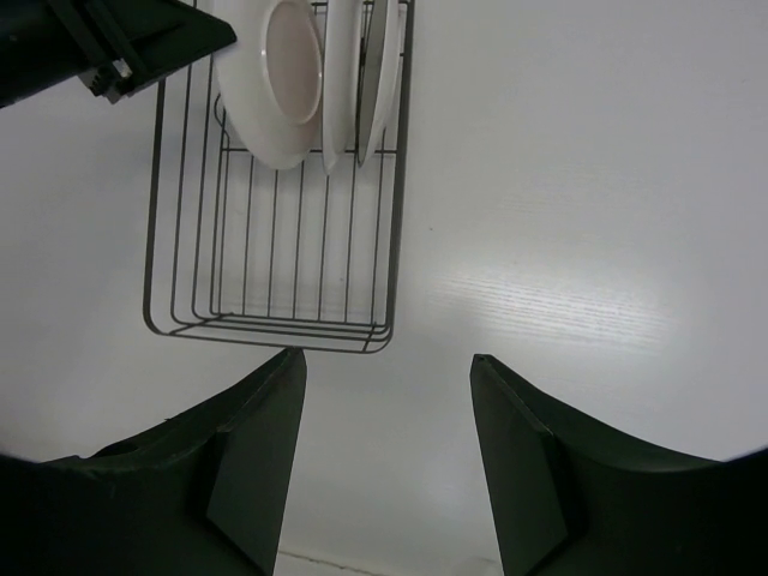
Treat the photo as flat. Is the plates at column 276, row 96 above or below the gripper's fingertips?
Above
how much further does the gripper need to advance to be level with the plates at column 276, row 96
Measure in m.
0.290 m
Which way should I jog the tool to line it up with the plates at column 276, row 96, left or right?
Left
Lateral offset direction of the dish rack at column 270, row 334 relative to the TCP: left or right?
Left
